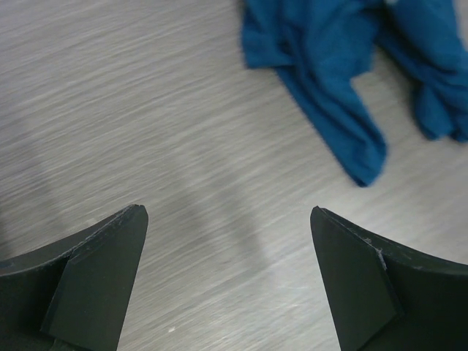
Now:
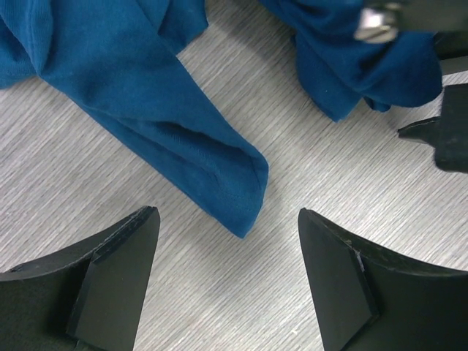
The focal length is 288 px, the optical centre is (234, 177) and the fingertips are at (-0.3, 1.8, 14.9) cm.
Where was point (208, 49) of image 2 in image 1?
[365, 82]
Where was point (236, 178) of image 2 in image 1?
[375, 149]
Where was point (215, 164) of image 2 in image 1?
[365, 137]
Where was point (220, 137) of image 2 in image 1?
[369, 125]
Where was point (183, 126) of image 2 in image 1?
[356, 111]
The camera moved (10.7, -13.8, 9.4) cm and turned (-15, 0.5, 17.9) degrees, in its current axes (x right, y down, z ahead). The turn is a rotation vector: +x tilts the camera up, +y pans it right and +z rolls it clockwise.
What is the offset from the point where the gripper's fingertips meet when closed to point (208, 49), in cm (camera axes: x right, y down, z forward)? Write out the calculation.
Match in image 1: (365, 82)
Lens distortion: small
Corrected for the turn = (365, 82) rotated by (15, -0.5, -17.9) degrees = (328, -54)
Disparity in x = 328 - 208 = 120 px
Pixels from centre = 328 - 234 = 94 px
Depth = (focal length * move right - pixels from centre * move ahead) / disparity = (288 * 10.7 - 94 * 9.4) / 120 = (3081.6 - 883.6) / 120 = 2198 / 120 = 18.3 cm
Right of the camera = (x - centre x) * depth / focal length = (208 - 234) * 18.3 / 288 = -1.7 cm
Down from the camera = (y - centre y) * depth / focal length = (49 - 177) * 18.3 / 288 = -8.1 cm
From the fingertips = (right, down, depth) - fingertips = (-1.7, -8.1, 18.3) - (-0.3, 1.8, 14.9) = (-1.4, -9.9, 3.4) cm
Between the fingers? no
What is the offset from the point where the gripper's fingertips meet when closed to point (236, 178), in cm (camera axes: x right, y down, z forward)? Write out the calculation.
Match in image 1: (375, 149)
Lens distortion: small
Corrected for the turn = (375, 149) rotated by (15, -0.5, -17.9) degrees = (355, 24)
Disparity in y = 24 - 178 = -154 px
Pixels from centre = 24 - 177 = -153 px
Depth = (focal length * move down - pixels from centre * move ahead) / disparity = (288 * (-13.8) - (-153) * 9.4) / (-154) = (-3974.4 - (-1438.2)) / (-154) = -2536.2 / (-154) = 16.5 cm
Right of the camera = (x - centre x) * depth / focal length = (236 - 234) * 16.5 / 288 = 0.1 cm
Down from the camera = (y - centre y) * depth / focal length = (178 - 177) * 16.5 / 288 = 0.1 cm
From the fingertips = (right, down, depth) - fingertips = (0.1, 0.1, 16.5) - (-0.3, 1.8, 14.9) = (0.4, -1.7, 1.6) cm
Between the fingers? no
